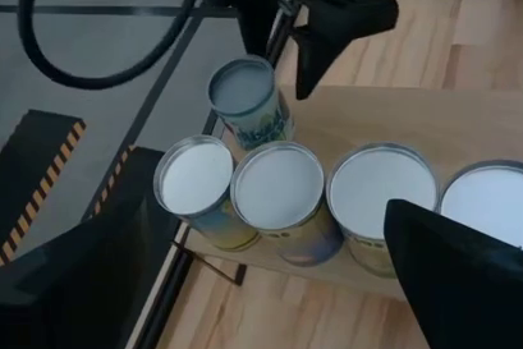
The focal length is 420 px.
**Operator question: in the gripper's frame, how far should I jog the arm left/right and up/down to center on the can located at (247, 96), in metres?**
Left by 0.003 m, then down by 0.024 m

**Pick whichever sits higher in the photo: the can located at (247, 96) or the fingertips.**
The can located at (247, 96)

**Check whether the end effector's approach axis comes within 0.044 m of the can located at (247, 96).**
Yep

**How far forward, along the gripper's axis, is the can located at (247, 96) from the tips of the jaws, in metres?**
Approximately 0.257 m

